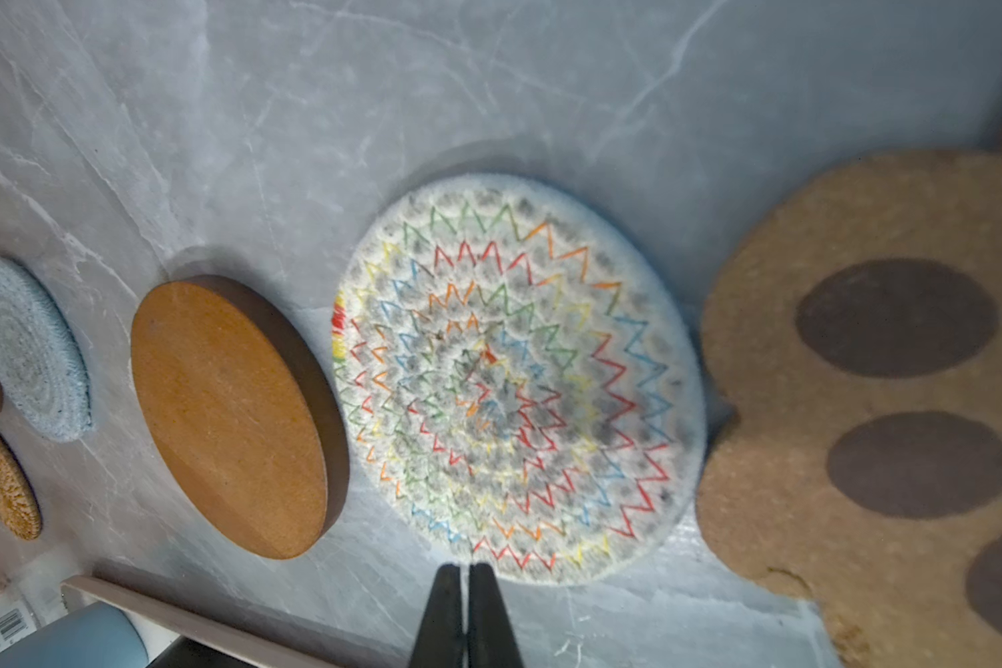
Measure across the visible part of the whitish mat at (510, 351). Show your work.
True size ≈ 10.4 cm
Edges: (464, 174), (571, 587)
Size in the image = √((571 - 464)² + (587 - 174)²) = 427 px
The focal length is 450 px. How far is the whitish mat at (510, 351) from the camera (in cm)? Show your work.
Depth = focal length × true size / size in the image = 450 × 10.4 / 427 = 11.0 cm
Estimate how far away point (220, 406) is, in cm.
16.7
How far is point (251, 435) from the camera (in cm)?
16.3
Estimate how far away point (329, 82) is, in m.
0.119
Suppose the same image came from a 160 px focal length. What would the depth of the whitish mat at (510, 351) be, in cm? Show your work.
Depth = focal length × true size / size in the image = 160 × 10.4 / 427 = 3.9 cm
